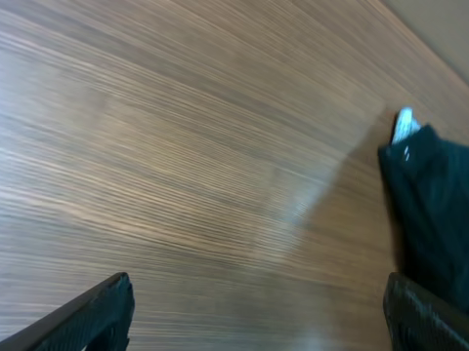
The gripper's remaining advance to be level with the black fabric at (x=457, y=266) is 22 centimetres.
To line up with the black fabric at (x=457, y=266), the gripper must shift right.
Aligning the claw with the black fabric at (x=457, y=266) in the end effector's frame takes 24 centimetres to the right and 19 centimetres down.
